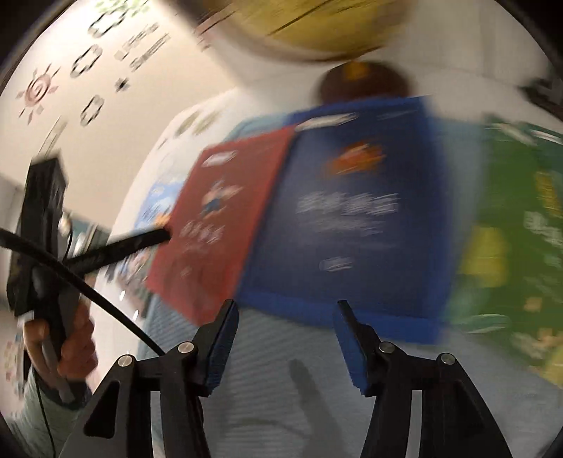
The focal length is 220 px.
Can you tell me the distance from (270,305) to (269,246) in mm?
51

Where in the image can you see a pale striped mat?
(282, 388)

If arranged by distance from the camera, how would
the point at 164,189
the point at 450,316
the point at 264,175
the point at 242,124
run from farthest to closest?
1. the point at 164,189
2. the point at 242,124
3. the point at 264,175
4. the point at 450,316

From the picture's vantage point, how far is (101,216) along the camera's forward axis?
0.949 meters

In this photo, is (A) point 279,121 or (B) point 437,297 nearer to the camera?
(B) point 437,297

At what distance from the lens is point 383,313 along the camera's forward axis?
0.443ft

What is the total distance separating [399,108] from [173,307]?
13.39 inches

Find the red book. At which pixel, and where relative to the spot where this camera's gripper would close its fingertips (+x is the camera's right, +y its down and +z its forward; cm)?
(218, 218), offset (-7.4, -7.1, 10.7)

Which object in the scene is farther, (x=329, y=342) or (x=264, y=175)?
(x=264, y=175)

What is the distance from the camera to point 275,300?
17.4 centimetres

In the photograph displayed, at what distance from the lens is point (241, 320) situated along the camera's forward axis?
184mm

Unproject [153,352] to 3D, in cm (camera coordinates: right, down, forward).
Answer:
(-17.7, 13.9, 23.3)

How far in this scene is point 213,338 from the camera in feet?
0.261

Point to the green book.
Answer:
(510,226)

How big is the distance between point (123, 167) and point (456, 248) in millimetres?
1489

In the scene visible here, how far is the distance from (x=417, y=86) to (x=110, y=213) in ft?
4.808

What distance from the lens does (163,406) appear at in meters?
0.044

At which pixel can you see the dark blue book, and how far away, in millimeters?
(352, 226), 163 millimeters

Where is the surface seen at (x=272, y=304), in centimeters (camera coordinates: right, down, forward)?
(-1.0, 4.5, 17.5)

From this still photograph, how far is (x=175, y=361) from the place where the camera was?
6.4 centimetres

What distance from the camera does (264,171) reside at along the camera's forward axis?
22.7 centimetres
